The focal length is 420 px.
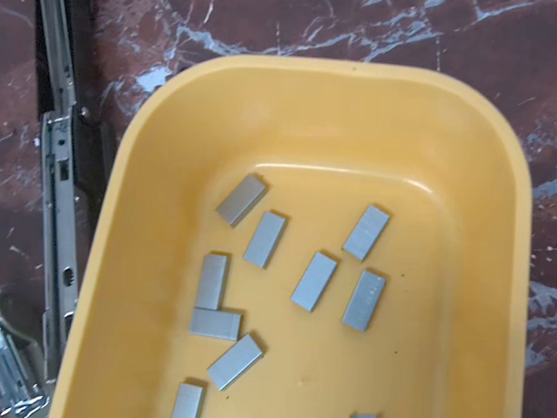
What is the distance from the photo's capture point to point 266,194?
23.9 cm

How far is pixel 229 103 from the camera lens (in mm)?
209

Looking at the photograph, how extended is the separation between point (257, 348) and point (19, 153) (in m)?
0.190

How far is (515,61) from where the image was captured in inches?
9.50

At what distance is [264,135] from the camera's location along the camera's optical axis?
0.749ft

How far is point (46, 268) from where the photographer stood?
8.53 inches

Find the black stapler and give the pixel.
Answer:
(59,159)

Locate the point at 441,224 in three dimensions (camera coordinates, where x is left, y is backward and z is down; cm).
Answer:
(-8.5, -21.4, 0.8)

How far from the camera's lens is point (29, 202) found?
273 millimetres

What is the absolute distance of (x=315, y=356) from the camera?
20.4cm

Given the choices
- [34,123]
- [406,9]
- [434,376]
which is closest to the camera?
[434,376]

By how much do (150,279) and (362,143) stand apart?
0.395 feet

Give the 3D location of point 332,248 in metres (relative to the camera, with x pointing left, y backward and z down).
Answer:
(-0.029, -0.222, 0.021)

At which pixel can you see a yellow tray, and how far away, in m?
(323,69), 0.185 m

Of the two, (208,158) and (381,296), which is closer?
(381,296)

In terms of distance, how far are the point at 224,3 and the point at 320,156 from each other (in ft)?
0.401

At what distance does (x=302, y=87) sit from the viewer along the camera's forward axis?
0.196 meters

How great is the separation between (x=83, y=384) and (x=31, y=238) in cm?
12.7
